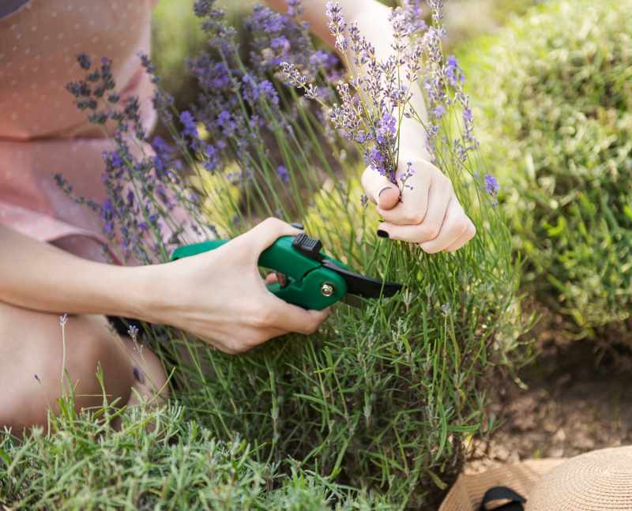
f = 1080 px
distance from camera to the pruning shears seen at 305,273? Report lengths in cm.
91.6 centimeters or so.
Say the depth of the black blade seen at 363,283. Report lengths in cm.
It's 89.6 centimeters away.
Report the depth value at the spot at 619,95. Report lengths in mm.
1332 millimeters from the camera.
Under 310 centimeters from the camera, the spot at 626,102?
Yep
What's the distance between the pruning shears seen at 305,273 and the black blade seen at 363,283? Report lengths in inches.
About 2.1 inches, straight-line.
